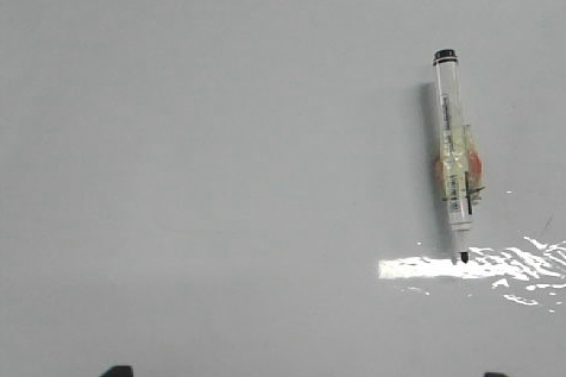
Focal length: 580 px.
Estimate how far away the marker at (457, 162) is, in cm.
37.7
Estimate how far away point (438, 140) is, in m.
0.398
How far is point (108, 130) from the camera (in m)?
0.410
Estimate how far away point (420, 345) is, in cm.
38.9
